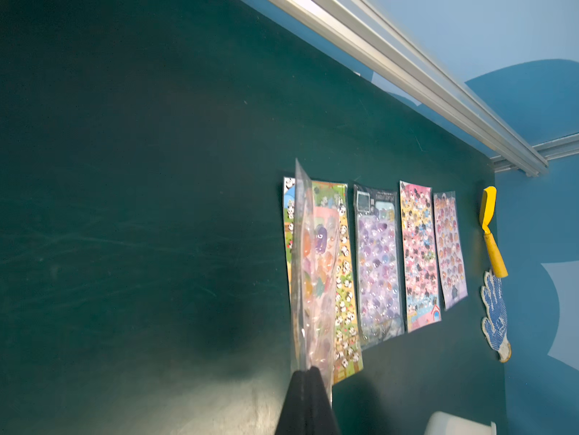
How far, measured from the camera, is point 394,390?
0.326 metres

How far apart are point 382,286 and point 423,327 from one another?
0.131 metres

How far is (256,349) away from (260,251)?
8.4cm

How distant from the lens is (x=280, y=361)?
0.771 ft

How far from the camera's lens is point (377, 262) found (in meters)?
0.324

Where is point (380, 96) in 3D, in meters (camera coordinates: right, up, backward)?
(0.135, 0.165, -0.356)

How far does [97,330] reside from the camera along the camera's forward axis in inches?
6.59

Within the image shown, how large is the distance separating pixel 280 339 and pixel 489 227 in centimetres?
62.6

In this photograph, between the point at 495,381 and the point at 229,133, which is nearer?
the point at 229,133

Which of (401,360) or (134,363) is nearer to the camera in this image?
(134,363)

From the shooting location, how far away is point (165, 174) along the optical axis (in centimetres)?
19.7

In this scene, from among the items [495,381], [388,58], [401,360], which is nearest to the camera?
[388,58]

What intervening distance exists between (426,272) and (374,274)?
0.136 metres

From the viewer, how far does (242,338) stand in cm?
21.8

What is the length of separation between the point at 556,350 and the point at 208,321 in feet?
2.661

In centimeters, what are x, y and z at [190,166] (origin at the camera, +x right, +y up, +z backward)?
(-8.0, 3.8, -20.8)

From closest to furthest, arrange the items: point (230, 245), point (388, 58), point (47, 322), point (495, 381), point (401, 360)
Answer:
point (47, 322)
point (230, 245)
point (388, 58)
point (401, 360)
point (495, 381)

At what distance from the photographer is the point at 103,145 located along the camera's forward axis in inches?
7.05

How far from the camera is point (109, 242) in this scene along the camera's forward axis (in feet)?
0.575

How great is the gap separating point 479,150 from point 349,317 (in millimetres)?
539

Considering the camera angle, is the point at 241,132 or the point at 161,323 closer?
the point at 161,323

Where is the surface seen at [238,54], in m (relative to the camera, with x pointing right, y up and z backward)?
(-0.046, 0.142, -0.239)

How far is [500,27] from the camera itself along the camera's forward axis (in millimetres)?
279
